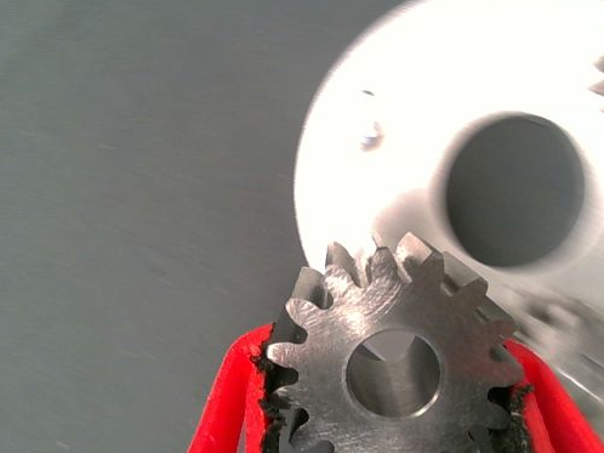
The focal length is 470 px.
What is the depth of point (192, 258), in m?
0.16
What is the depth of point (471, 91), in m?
0.15
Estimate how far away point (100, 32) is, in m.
0.16
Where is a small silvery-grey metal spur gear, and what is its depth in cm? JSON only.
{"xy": [395, 412], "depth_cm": 7.8}
